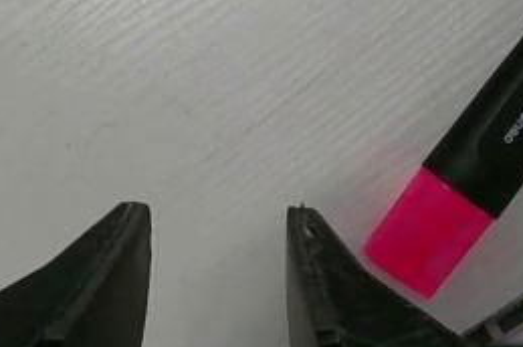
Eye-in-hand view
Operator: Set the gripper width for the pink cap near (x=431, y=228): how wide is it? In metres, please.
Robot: about 0.024 m
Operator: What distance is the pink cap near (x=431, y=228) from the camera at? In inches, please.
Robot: about 9.1 in
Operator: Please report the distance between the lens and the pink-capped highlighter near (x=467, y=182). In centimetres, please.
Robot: about 22.8 cm
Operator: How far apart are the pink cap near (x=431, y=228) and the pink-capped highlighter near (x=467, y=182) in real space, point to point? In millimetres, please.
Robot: about 17 mm
